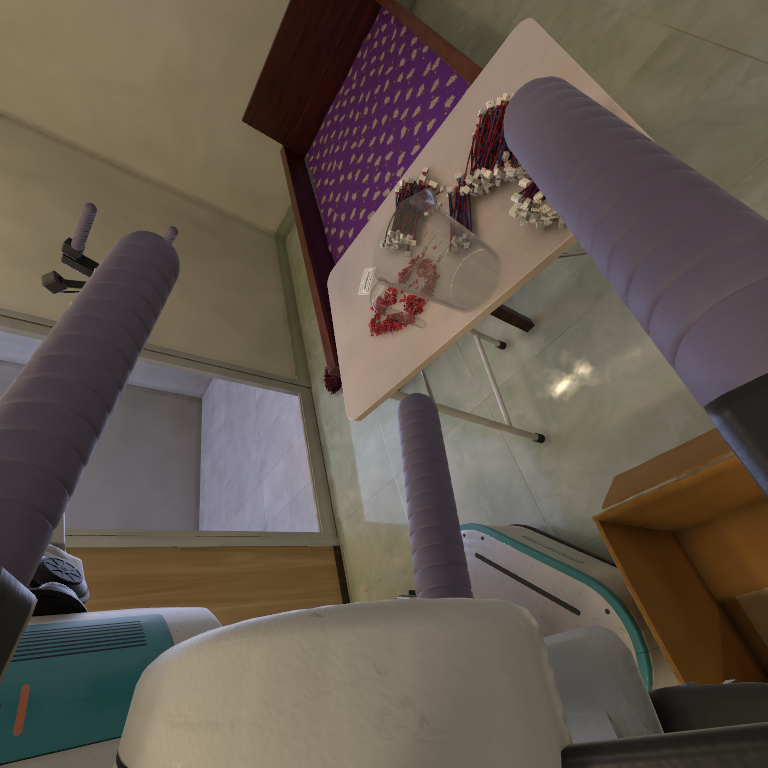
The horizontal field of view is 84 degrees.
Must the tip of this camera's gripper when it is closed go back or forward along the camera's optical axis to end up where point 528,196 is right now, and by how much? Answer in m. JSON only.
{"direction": "forward", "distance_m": 0.398}

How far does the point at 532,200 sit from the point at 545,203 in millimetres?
40

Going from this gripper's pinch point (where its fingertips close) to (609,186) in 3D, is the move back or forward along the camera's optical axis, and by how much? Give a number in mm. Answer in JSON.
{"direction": "back", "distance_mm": 75}

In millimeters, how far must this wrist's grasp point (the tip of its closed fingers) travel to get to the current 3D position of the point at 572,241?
476

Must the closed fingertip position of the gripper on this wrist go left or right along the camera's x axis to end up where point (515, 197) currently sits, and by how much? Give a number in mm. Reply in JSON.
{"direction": "right", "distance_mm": 164}

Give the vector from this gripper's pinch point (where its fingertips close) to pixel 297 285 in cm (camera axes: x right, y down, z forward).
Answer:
(-58.0, -63.3, 273.7)

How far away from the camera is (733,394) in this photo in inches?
1.53

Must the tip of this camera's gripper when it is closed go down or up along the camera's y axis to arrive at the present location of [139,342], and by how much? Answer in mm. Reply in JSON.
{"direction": "down", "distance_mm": 24}

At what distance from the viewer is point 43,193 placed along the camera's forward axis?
6.976 feet

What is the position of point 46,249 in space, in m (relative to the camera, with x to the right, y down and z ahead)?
(-1.526, -0.608, 1.919)

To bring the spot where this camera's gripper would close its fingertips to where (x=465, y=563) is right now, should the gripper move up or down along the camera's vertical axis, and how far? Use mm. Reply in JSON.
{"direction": "down", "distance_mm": 89}

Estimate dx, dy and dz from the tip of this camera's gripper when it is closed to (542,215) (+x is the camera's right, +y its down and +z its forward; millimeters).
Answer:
(197, -170, 376)

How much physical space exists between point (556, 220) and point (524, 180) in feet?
0.225

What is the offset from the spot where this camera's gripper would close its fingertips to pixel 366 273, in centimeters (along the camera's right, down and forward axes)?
(-3.1, -19.8, 75.6)

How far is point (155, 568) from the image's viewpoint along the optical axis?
4.497 feet

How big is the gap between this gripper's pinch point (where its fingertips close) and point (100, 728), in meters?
0.476

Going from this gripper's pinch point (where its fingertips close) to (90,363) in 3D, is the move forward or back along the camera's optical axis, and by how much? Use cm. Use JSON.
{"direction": "back", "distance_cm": 5.4}

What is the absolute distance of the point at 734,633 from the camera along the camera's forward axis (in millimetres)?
755

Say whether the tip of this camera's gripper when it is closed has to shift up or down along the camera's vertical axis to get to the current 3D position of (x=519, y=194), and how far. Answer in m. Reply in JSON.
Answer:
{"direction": "up", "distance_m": 0.195}

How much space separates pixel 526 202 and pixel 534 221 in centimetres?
4.7
